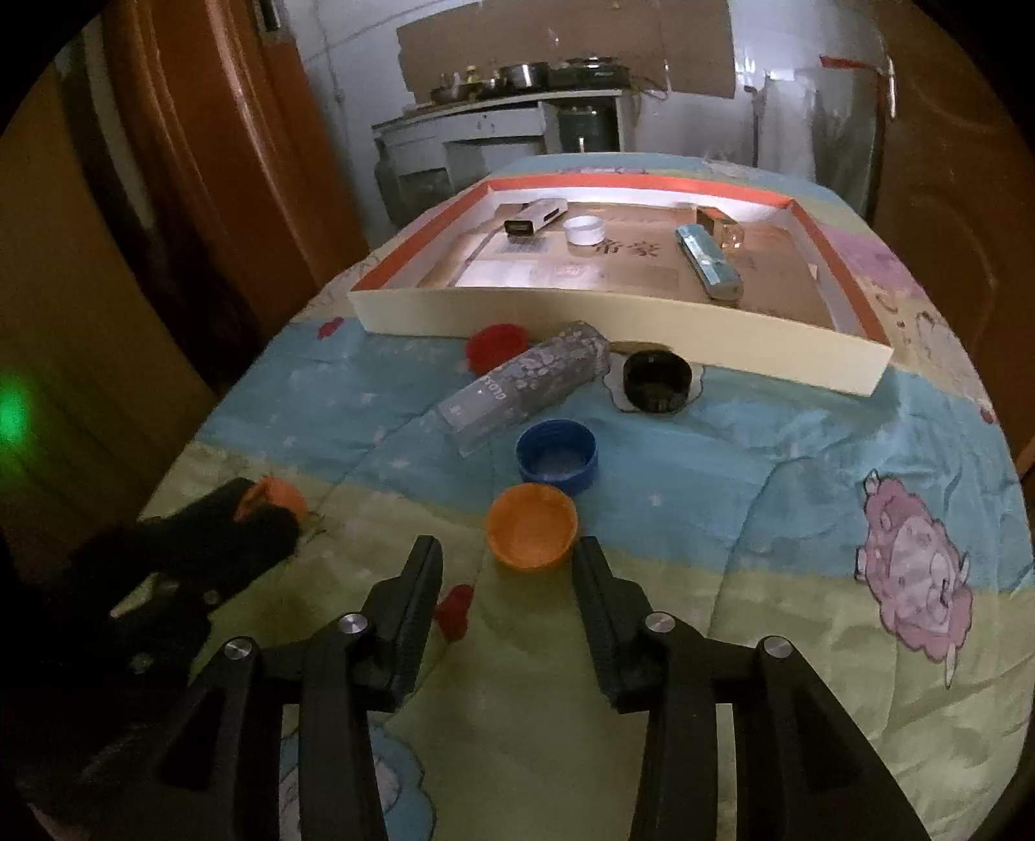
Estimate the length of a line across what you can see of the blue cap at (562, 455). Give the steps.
Physical span ≈ 3.2 cm
Endpoints: (517, 441), (597, 466)
Span in pixels = √((597 − 517)² + (466 − 441)²) = 84 px
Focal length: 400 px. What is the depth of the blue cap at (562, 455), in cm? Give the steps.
Distance from the camera = focal length × physical span ÷ span in pixels = 400 × 3.2 ÷ 84 = 15.2 cm
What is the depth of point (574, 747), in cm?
9.0
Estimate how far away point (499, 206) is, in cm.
35.9
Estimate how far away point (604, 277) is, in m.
0.232
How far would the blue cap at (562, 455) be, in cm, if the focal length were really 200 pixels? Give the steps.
Distance from the camera = focal length × physical span ÷ span in pixels = 200 × 3.2 ÷ 84 = 7.6 cm
